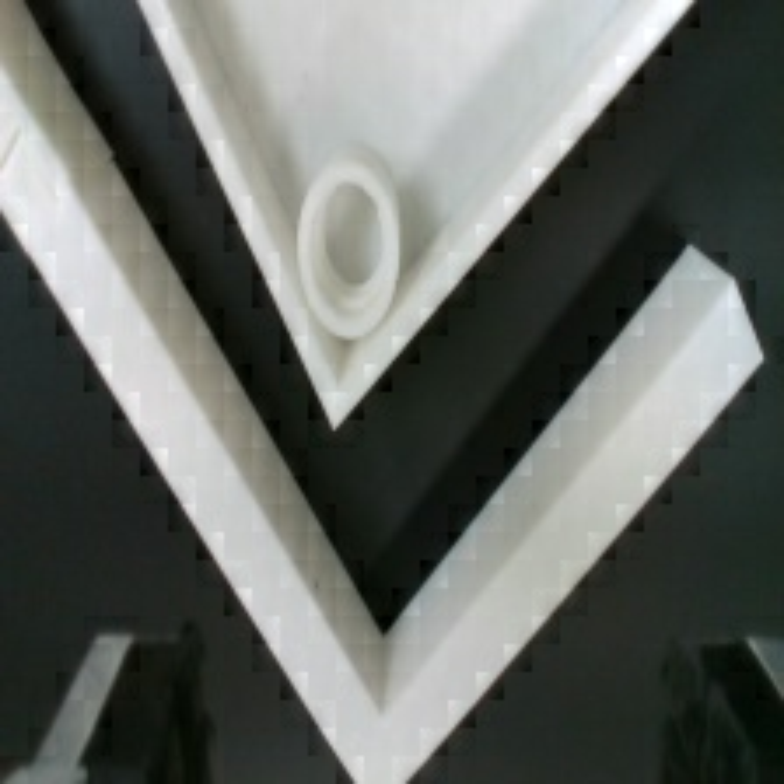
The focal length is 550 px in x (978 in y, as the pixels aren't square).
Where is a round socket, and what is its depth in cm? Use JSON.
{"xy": [351, 246], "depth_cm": 20.1}
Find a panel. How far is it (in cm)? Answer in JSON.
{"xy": [456, 106], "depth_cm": 19.1}
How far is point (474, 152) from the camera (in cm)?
19.4
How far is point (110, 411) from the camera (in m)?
0.215
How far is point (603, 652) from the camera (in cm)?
24.0
